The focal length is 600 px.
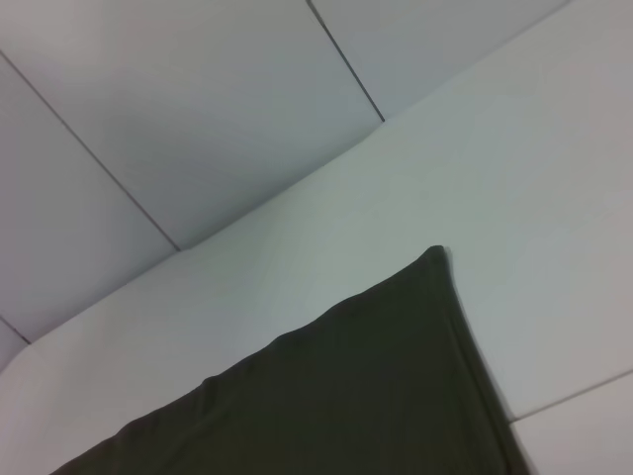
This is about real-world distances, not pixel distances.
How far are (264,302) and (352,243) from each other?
11.3cm

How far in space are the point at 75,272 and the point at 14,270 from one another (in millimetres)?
110

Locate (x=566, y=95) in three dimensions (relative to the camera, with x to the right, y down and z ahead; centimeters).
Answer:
(23.9, -14.1, 59.2)

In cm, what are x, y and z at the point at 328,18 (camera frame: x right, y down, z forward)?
(0.9, -28.7, 78.3)

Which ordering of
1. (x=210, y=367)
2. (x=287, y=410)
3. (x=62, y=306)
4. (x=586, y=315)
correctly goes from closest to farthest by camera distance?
(x=586, y=315)
(x=287, y=410)
(x=210, y=367)
(x=62, y=306)

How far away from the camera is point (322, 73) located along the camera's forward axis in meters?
0.818

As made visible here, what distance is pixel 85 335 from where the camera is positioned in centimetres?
93.6

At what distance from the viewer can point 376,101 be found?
0.837 meters

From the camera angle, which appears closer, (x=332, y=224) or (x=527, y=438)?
(x=527, y=438)

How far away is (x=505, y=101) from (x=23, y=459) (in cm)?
68.9

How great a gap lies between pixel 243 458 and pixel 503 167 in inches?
13.33

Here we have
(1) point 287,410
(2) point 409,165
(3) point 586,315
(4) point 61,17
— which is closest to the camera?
(3) point 586,315

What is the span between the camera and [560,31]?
0.727 meters

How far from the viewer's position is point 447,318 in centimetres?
43.0

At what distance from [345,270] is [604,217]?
24.4 cm

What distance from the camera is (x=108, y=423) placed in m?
0.641

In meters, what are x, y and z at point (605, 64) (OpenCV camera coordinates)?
(0.278, -0.171, 0.593)

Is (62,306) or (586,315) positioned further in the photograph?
(62,306)

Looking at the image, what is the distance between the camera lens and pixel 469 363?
381 millimetres

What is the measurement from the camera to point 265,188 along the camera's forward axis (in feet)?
2.987

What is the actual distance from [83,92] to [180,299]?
0.330 m

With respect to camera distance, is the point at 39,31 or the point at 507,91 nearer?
the point at 507,91

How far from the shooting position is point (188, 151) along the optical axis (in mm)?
892
